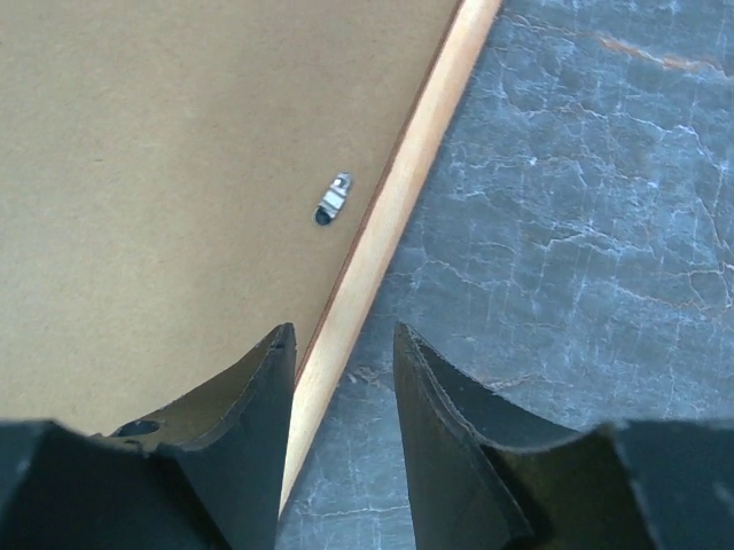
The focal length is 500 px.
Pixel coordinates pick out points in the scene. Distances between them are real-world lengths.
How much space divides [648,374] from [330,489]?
16.1cm

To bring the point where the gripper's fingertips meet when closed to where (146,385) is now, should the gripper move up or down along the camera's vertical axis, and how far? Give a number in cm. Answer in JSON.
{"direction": "down", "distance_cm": 2.4}

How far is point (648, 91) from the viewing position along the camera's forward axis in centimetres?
23.3

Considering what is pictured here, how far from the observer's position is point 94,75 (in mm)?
177

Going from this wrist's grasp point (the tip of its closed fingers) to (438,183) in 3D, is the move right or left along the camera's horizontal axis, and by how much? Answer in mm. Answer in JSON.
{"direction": "right", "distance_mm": 38}

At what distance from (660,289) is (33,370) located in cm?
27.2

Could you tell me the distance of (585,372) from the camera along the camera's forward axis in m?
0.236

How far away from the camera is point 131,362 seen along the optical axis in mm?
183

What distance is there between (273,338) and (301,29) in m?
0.129

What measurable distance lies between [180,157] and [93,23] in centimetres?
5.6

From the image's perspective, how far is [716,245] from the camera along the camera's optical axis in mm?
246

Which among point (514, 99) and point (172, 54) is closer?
point (172, 54)

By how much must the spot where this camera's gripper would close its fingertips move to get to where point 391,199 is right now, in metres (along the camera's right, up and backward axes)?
(0.017, 0.047, -0.044)

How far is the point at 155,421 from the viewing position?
0.075 m

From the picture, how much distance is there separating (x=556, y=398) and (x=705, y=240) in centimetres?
10.7

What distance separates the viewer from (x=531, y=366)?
0.230 m

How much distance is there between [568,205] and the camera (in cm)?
22.8

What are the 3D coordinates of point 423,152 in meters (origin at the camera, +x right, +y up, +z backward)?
(0.022, 0.048, -0.198)

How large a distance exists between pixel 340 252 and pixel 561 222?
104mm

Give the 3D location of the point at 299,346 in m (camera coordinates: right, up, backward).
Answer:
(-0.027, -0.029, -0.198)

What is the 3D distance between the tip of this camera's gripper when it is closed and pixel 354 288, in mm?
46

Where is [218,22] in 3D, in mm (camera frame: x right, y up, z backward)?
(-56, 96, -185)

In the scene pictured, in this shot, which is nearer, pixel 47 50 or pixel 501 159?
pixel 47 50

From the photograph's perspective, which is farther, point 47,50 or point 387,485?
point 387,485

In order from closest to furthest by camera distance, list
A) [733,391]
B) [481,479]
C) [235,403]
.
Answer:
[481,479] → [235,403] → [733,391]

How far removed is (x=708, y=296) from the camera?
0.247m

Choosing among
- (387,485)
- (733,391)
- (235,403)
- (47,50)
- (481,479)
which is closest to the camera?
(481,479)
